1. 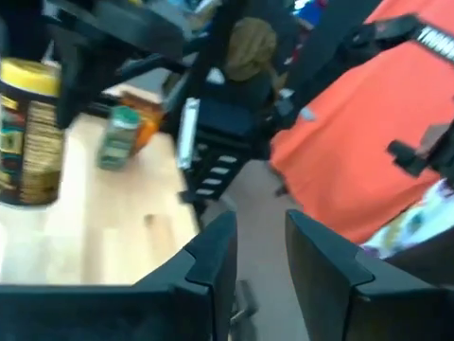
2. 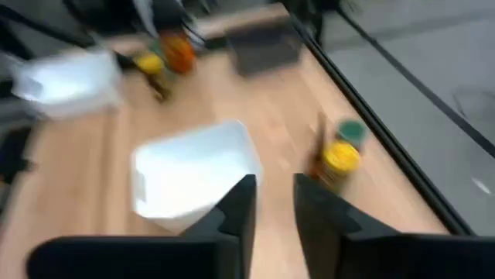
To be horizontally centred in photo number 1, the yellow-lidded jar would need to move right.
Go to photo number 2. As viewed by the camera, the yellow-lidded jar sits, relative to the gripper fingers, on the right.
